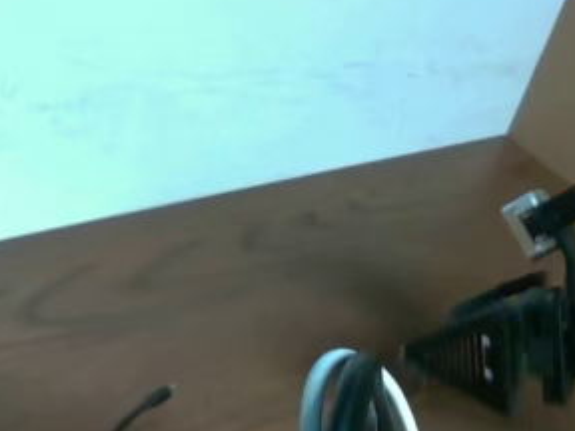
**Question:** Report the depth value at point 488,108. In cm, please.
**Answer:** 101 cm

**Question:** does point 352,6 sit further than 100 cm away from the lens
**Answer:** no

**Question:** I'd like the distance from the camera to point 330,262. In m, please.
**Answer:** 0.73 m

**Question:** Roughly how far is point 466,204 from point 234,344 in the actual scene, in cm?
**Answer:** 43 cm

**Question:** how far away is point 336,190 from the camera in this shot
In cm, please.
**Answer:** 85 cm

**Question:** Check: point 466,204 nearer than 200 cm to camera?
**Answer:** yes

